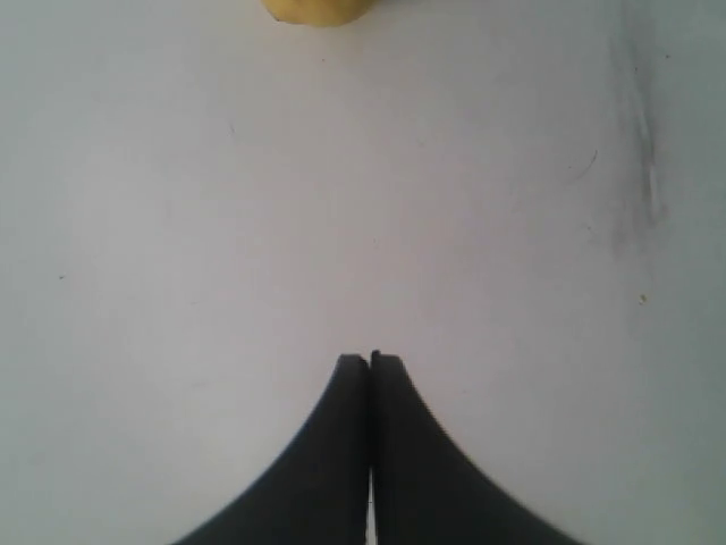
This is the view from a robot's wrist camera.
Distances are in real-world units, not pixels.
- distance from point column 190, row 248 to point column 68, row 505: 12.1 cm.
- point column 723, row 156 distance to camera: 23.4 cm.
- distance point column 624, row 51 to point column 66, row 447: 27.8 cm.
- Distance (point column 43, row 219, point column 723, row 156): 27.6 cm.
- viewer distance to point column 68, row 505: 23.7 cm.
- point column 190, row 248 range from camera: 22.5 cm.
- point column 66, row 447 depth estimate: 23.3 cm.
